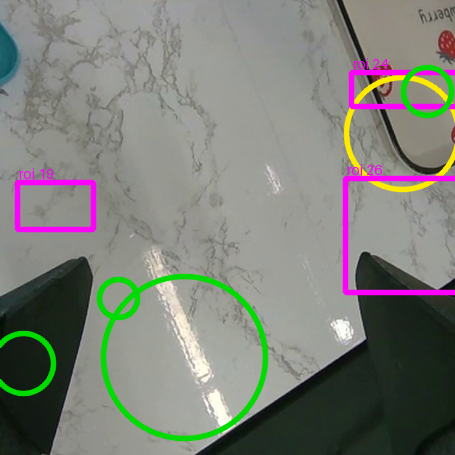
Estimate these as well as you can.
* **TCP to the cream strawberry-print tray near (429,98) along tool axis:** 33.0 centimeters.
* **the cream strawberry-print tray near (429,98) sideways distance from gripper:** Right 22.2 centimeters.
